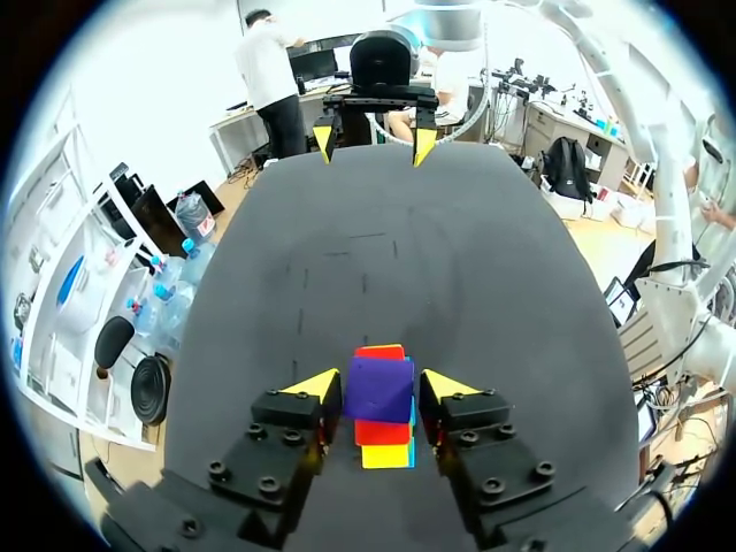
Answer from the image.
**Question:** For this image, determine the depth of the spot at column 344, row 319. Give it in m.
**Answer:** 0.294 m.

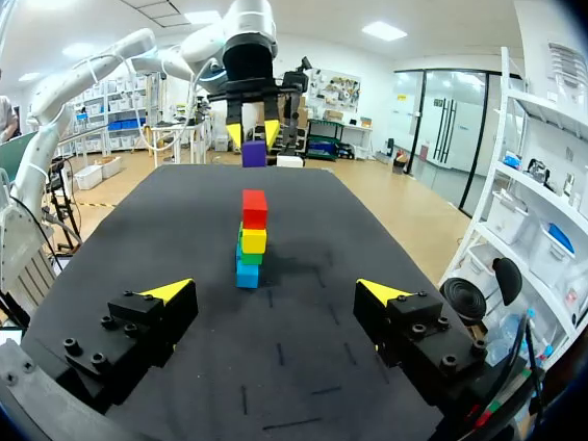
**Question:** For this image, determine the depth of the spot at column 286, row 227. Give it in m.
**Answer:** 0.471 m.

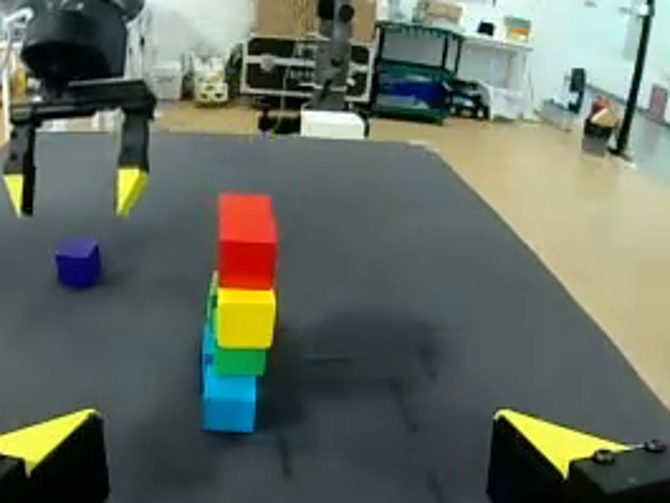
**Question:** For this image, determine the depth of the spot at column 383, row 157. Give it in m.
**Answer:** 0.798 m.

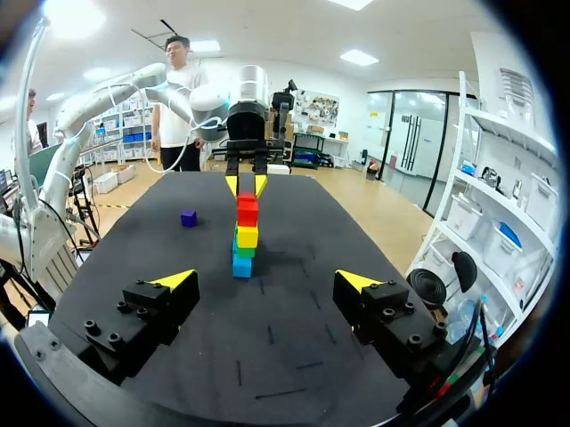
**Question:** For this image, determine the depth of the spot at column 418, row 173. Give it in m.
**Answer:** 2.869 m.

